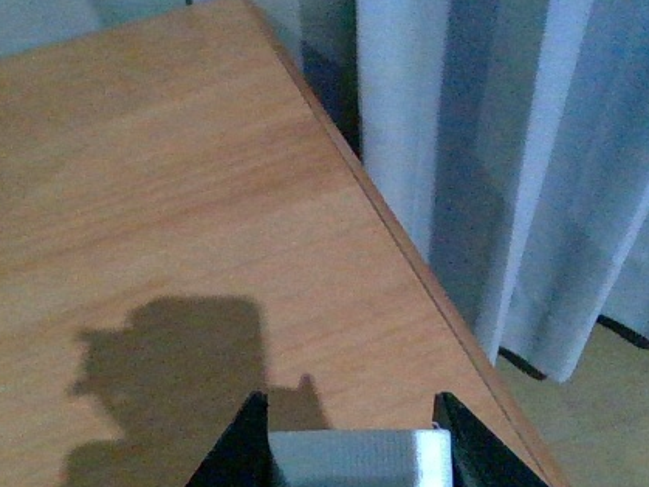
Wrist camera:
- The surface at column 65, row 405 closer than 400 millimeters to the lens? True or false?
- True.
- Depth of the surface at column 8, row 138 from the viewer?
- 333 millimeters.
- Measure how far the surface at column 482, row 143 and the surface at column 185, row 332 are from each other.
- 299 millimeters.
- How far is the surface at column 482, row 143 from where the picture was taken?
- 460 millimeters.
